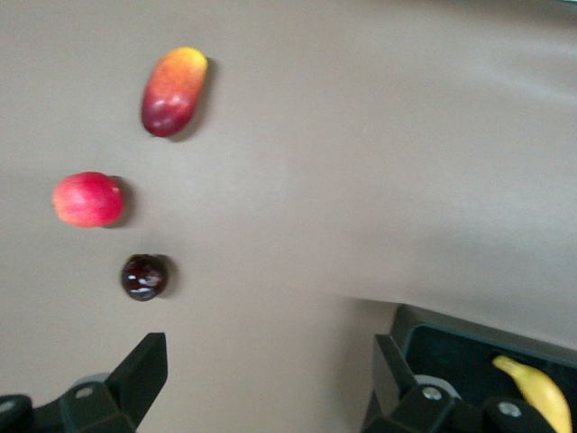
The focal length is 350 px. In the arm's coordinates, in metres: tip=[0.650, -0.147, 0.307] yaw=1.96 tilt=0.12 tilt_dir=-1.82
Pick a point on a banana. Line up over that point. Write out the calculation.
Banana: at (535, 385)
Going straight down, the gripper lands at: (307, 262)
Error right in the image ≈ 0.278 m
Error up in the image ≈ -0.147 m
Image right, in the arm's axes = (cos(yaw), sin(yaw)) = (cos(1.96), sin(1.96)) = (-0.379, 0.925)
Image up, in the arm's axes = (-sin(yaw), cos(yaw)) = (-0.925, -0.379)
Move = error right * image right + error up * image up = 0.278 * (-0.379, 0.925) + (-0.147) * (-0.925, -0.379) = (0.031, 0.313) m
New position = tip + move = (0.650, -0.147) + (0.031, 0.313) = (0.681, 0.166) m
Distance to move = sqrt(0.031^2 + 0.313^2) = 0.315 m
Lined up to begin with (within 0.02 m)? 0.315 >= 0.02, so no
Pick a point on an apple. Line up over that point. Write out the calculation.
Apple: at (87, 198)
Going straight down, the gripper lands at: (307, 262)
Error right in the image ≈ -0.273 m
Error up in the image ≈ 0.090 m
Image right, in the arm's axes = (cos(yaw), sin(yaw)) = (cos(1.96), sin(1.96)) = (-0.379, 0.925)
Image up, in the arm's axes = (-sin(yaw), cos(yaw)) = (-0.925, -0.379)
Move = error right * image right + error up * image up = -0.273 * (-0.379, 0.925) + 0.090 * (-0.925, -0.379) = (0.020, -0.287) m
New position = tip + move = (0.650, -0.147) + (0.020, -0.287) = (0.670, -0.434) m
Distance to move = sqrt(0.020^2 + (-0.287)^2) = 0.288 m
Lined up to begin with (within 0.02 m)? 0.288 >= 0.02, so no
